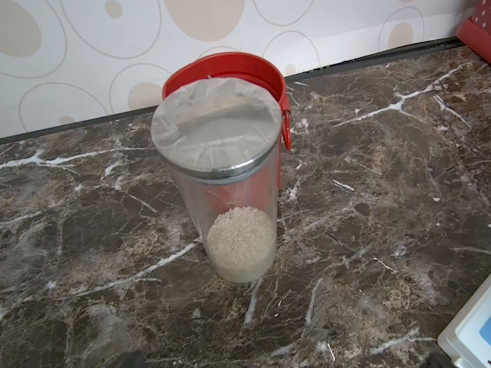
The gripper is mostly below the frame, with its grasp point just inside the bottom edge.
To center the rice jar at [230, 200] on the tool axis, the gripper moves 29 mm to the left and 19 mm up.
The rice jar at [230, 200] sits 159 mm from the camera.
